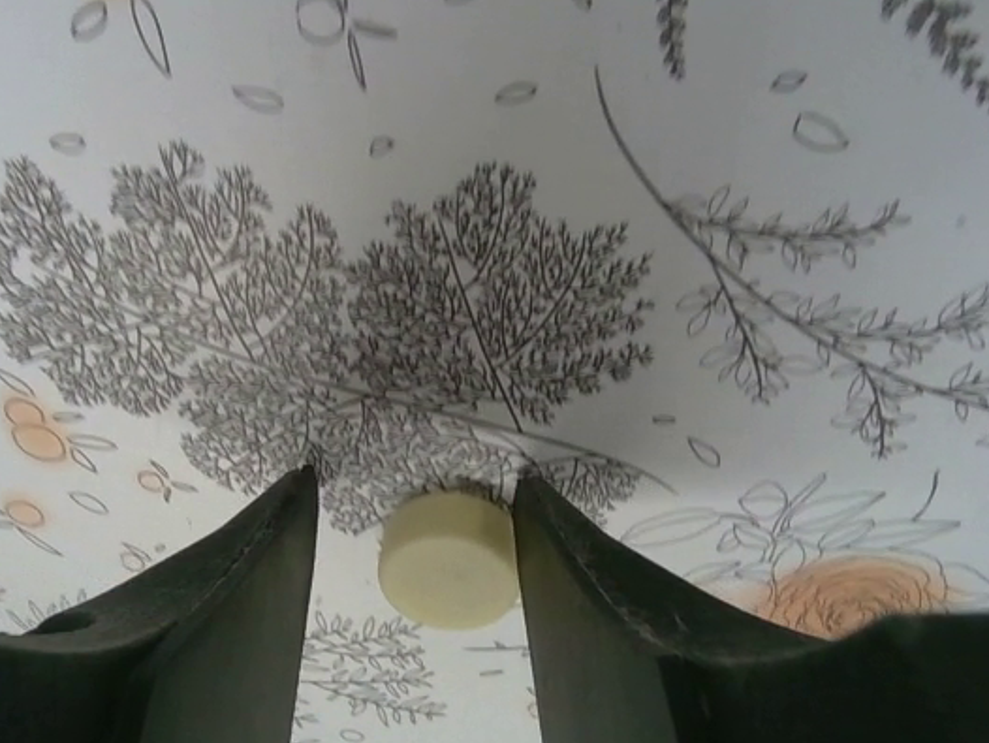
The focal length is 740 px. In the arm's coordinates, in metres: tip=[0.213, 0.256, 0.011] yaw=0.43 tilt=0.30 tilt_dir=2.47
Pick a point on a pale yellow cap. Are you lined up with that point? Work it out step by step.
Pale yellow cap: pixel (450, 557)
Where the gripper would land: (415, 482)
Gap right in the picture ≈ 0.008 m
Gap up in the picture ≈ -0.010 m
Picture right, in the arm's axes = (cos(yaw), sin(yaw)) = (cos(0.43), sin(0.43)) = (0.909, 0.417)
Picture up, in the arm's axes = (-sin(yaw), cos(yaw)) = (-0.417, 0.909)
Move = gap right × picture right + gap up × picture up = 0.008 × (0.909, 0.417) + (-0.010) × (-0.417, 0.909) = (0.011, -0.006) m
Target = tip + move = (0.213, 0.256) + (0.011, -0.006) = (0.224, 0.250) m
Distance to move = √(0.011² + (-0.006)²) = 0.013 m
Lined up (within 0.02 m)? 0.013 < 0.02, so yes
